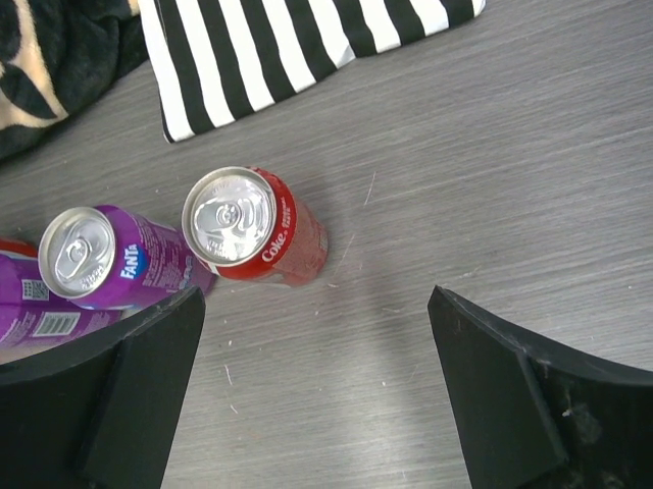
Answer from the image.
> The distance from the gripper fingertips to the red Coca-Cola can @ (246, 224) is what? Answer in a sentence.
I estimate 7.7 cm.
